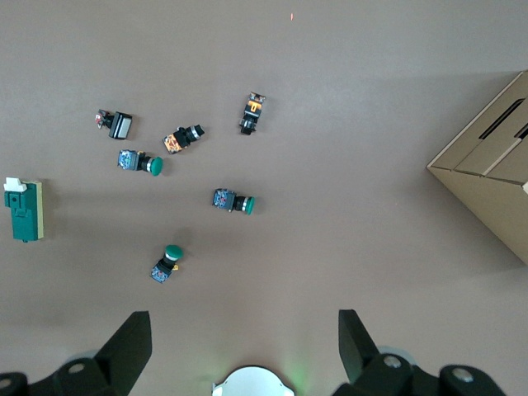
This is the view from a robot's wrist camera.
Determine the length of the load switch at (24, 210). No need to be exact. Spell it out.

five inches

